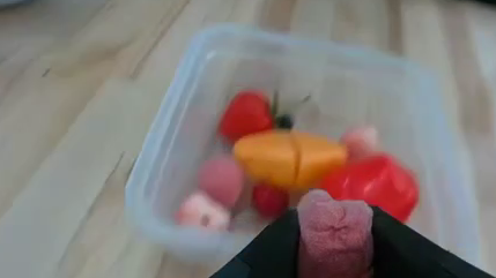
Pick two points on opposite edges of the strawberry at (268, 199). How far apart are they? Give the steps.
True size ~ 1.9 cm
Opposite edges: (263, 215), (274, 187)
Size in pixels = sqrt((274 - 263)**2 + (215 - 187)**2) = 30 px
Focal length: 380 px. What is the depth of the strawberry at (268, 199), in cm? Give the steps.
Distance = focal length * true size / size in pixels = 380 * 1.9 / 30 = 24.1 cm
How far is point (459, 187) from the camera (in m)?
0.205
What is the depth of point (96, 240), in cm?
21.8
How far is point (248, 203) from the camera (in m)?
0.244
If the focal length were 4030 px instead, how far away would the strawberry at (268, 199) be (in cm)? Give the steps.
Distance = focal length * true size / size in pixels = 4030 * 1.9 / 30 = 255.2 cm
